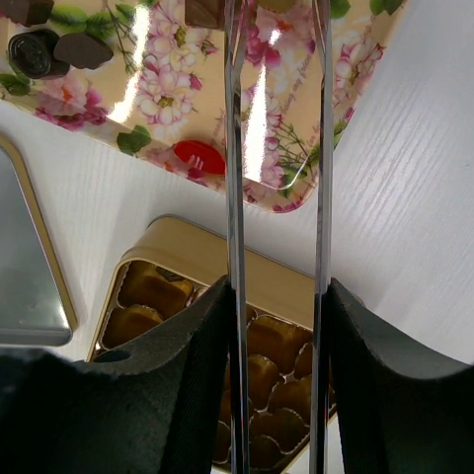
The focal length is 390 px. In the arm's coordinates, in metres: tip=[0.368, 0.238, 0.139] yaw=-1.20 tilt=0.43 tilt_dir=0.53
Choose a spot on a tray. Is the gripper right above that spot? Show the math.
Tray: pixel (156, 98)
Spot straight below the gripper: (294, 187)
Error right in the picture ≈ -0.087 m
Error up in the picture ≈ 0.053 m
Picture right, in the arm's axes = (cos(yaw), sin(yaw)) = (cos(-1.20), sin(-1.20)) = (0.362, -0.932)
Picture up, in the arm's axes = (-sin(yaw), cos(yaw)) = (0.932, 0.362)
Move = error right * picture right + error up * picture up = -0.087 * (0.362, -0.932) + 0.053 * (0.932, 0.362) = (0.018, 0.100) m
New position = tip + move = (0.368, 0.238) + (0.018, 0.100) = (0.386, 0.338) m
Length of the move = sqrt(0.018^2 + 0.100^2) = 0.102 m
Lined up (within 0.02 m)? 0.102 >= 0.02, so no
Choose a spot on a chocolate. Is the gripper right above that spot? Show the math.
Chocolate: pixel (81, 49)
Spot straight below the gripper: (294, 187)
Error right in the picture ≈ -0.121 m
Error up in the picture ≈ 0.080 m
Picture right, in the arm's axes = (cos(yaw), sin(yaw)) = (cos(-1.20), sin(-1.20)) = (0.362, -0.932)
Picture up, in the arm's axes = (-sin(yaw), cos(yaw)) = (0.932, 0.362)
Move = error right * picture right + error up * picture up = -0.121 * (0.362, -0.932) + 0.080 * (0.932, 0.362) = (0.031, 0.142) m
New position = tip + move = (0.368, 0.238) + (0.031, 0.142) = (0.399, 0.380) m
Length of the move = sqrt(0.031^2 + 0.142^2) = 0.145 m
Lined up (within 0.02 m)? 0.145 >= 0.02, so no
